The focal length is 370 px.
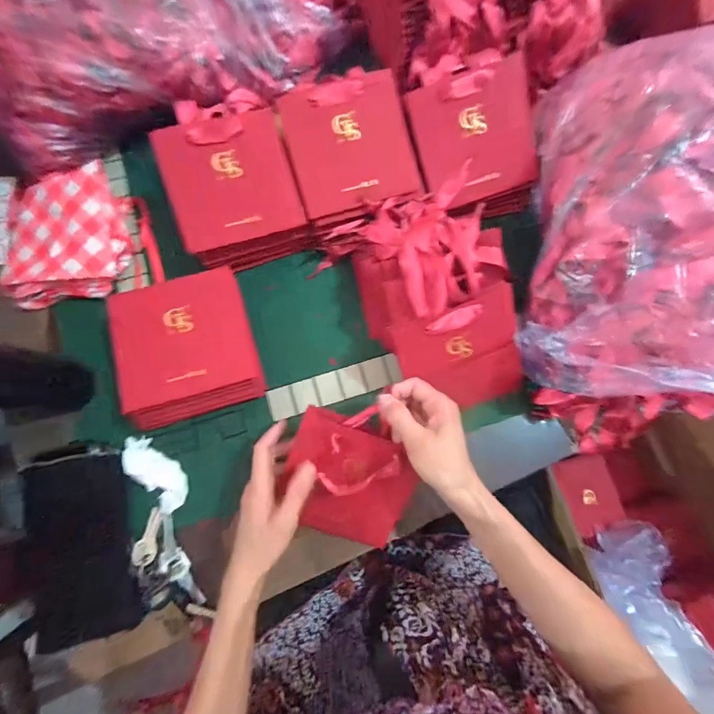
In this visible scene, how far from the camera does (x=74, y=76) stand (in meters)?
0.413

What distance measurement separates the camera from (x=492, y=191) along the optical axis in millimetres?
457

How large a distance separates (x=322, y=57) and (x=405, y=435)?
57.5 centimetres

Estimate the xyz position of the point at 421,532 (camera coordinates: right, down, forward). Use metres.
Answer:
(0.099, 0.269, 0.563)

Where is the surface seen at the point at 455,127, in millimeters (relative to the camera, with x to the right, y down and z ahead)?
(120, -282, 451)

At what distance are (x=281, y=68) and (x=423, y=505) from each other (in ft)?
2.002

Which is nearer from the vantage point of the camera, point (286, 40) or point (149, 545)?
point (149, 545)

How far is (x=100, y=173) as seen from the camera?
0.455m

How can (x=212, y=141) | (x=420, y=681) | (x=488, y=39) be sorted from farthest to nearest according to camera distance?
(x=488, y=39), (x=212, y=141), (x=420, y=681)

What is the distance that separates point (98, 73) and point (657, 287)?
2.129 ft

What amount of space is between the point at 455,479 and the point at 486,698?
17.6 cm

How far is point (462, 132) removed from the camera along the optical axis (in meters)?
0.453

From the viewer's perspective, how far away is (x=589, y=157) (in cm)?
39.6

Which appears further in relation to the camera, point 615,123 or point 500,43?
point 500,43

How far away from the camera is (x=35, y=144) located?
1.482 ft

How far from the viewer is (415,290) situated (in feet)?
1.277

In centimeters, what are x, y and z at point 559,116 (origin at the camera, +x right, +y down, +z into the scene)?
(24.5, -29.1, 44.4)

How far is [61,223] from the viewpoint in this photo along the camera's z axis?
45.2 cm

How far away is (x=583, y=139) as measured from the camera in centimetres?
40.0

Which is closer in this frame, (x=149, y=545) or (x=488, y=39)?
(x=149, y=545)

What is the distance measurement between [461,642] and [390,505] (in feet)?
0.537

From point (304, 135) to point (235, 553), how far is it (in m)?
0.457

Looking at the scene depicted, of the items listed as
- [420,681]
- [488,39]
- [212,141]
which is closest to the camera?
[420,681]
